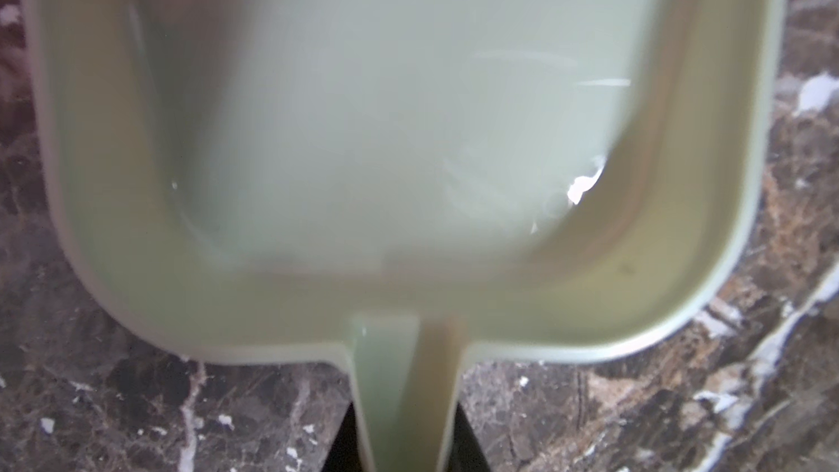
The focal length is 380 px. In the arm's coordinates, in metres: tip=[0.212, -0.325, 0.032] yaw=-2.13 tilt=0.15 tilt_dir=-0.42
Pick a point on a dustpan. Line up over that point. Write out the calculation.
Dustpan: at (406, 162)
Where the gripper would land: (402, 422)
Gap right in the image ≈ 0.001 m
Gap up in the image ≈ 0.059 m
Image right, in the arm's axes = (cos(yaw), sin(yaw)) = (cos(-2.13), sin(-2.13)) = (-0.531, -0.848)
Image up, in the arm's axes = (-sin(yaw), cos(yaw)) = (0.848, -0.531)
Move = gap right · image right + gap up · image up = 0.001 · (-0.531, -0.848) + 0.059 · (0.848, -0.531) = (0.050, -0.032) m
Goal = tip + move = (0.212, -0.325) + (0.050, -0.032) = (0.262, -0.357) m
Distance to move = √(0.050² + (-0.032)²) = 0.059 m
Lined up to begin with (within 0.02 m)? 0.059 ≥ 0.02, so no
